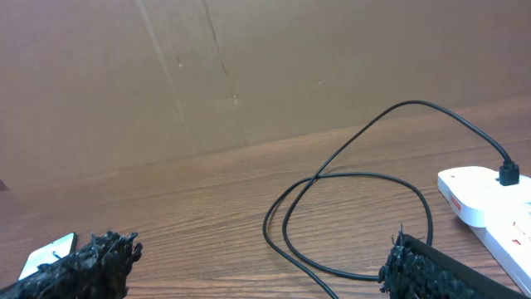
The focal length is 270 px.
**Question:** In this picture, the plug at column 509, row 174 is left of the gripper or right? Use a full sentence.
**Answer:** From the hand's current position, the plug at column 509, row 174 is to the right.

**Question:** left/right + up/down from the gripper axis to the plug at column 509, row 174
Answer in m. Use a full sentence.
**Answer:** The alignment correction needed for the plug at column 509, row 174 in the gripper frame is 0.235 m to the right and 0.057 m down.

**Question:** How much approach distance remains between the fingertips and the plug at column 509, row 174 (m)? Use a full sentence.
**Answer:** Measured along the approach axis, the fingertips are short of the plug at column 509, row 174 by 0.153 m.

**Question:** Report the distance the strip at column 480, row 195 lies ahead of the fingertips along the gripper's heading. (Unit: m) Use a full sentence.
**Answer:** Counting only the direction the gripper points, the strip at column 480, row 195 is ahead of the jaw tips by 0.154 m.

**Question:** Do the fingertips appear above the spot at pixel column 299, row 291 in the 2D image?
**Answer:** Yes.

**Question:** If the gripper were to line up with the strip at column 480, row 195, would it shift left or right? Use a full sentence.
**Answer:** The lateral correction needed for the strip at column 480, row 195 is to the right.

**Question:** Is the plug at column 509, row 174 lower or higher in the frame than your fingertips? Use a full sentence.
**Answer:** In the frame, the plug at column 509, row 174 appears higher than the fingertips.

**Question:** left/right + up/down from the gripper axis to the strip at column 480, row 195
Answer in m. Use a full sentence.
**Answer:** Aligning the claw with the strip at column 480, row 195 in gripper coordinates takes 0.218 m to the right and 0.084 m down.

